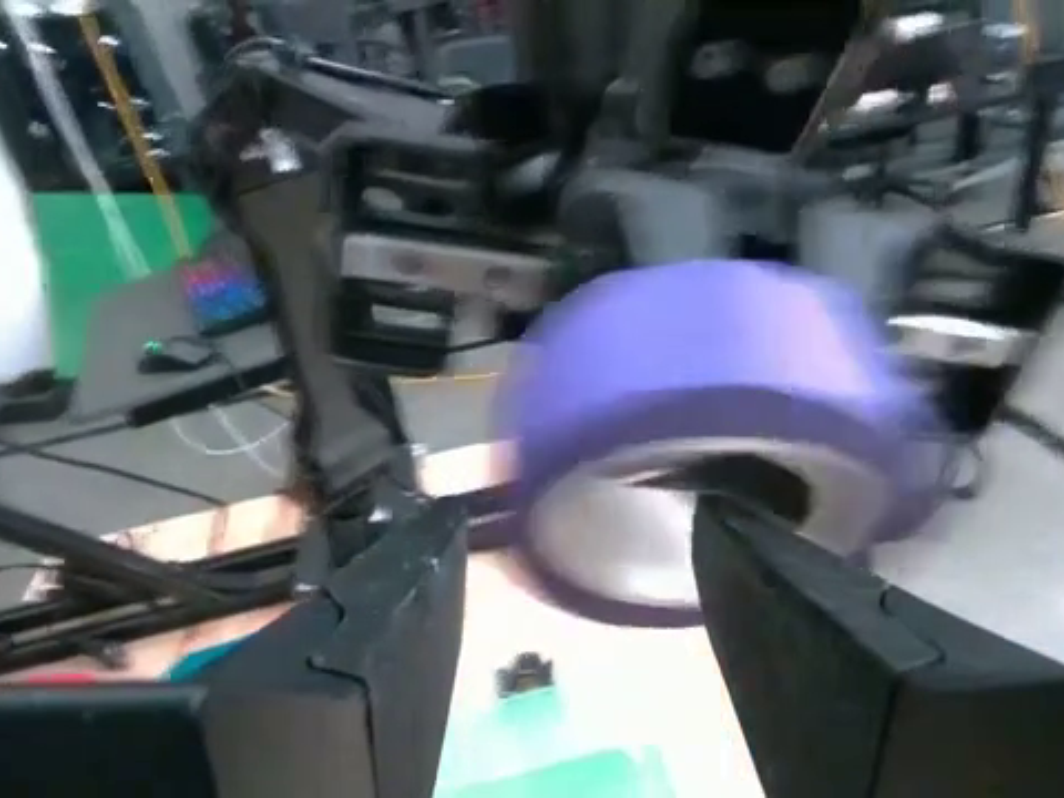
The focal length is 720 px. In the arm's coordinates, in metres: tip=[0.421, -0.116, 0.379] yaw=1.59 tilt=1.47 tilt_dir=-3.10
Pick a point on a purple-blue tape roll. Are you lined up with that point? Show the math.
Purple-blue tape roll: pixel (708, 357)
Where the gripper would land if it went straight down: (589, 522)
Offset right in the picture ≈ 0.018 m
Offset up in the picture ≈ -0.006 m (measured parallel to the ground, though from here the point appears above the landing spot)
Picture right, in the arm's axes = (cos(yaw), sin(yaw)) = (cos(1.59), sin(1.59)) = (-0.019, 1.000)
Picture up, in the arm's axes = (-sin(yaw), cos(yaw)) = (-1.000, -0.019)
Move = offset right * picture right + offset up * picture up = 0.018 * (-0.019, 1.000) + (-0.006) * (-1.000, -0.019) = (0.006, 0.018) m
New position = tip + move = (0.421, -0.116) + (0.006, 0.018) = (0.427, -0.098) m
Distance to move = sqrt(0.006^2 + 0.018^2) = 0.019 m
Lined up (within 0.02 m)? 0.019 < 0.02, so yes
